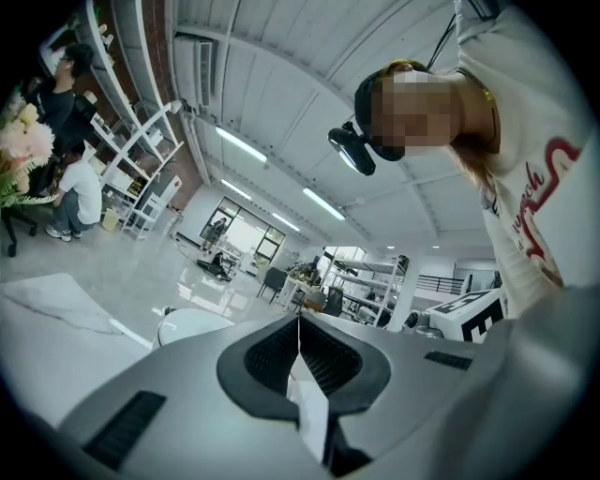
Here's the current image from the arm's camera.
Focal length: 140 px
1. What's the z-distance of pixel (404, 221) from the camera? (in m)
Depth: 2.801 m.
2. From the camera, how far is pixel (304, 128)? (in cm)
I'd say 200.5 cm.
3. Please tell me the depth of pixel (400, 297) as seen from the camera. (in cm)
Approximately 248.6 cm.
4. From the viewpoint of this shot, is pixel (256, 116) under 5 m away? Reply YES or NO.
YES
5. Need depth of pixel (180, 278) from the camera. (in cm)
It's about 172.0 cm away.
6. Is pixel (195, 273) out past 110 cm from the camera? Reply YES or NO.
YES
